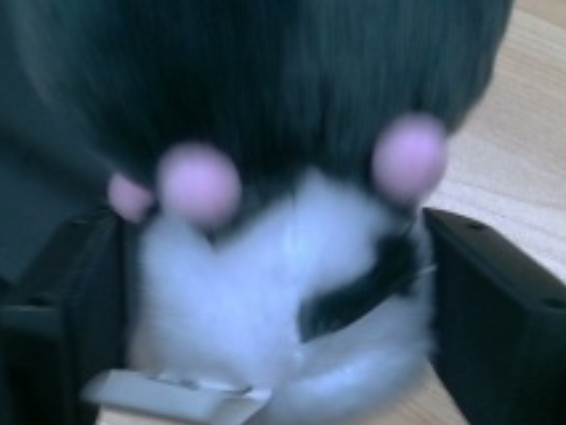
camera depth of the point at (453,261) (cm):
8.9
depth at the small plush toy @ (283,112) (cm):
7.6
the point at (490,399) vs the point at (522,245) farther:
point at (522,245)
the point at (261,86) distance from lens (cm):
7.4
the point at (365,115) z distance from camera (cm):
7.9
the point at (232,51) depth from viewpoint (cm):
7.2
camera range to the point at (290,237) (cm):
8.1
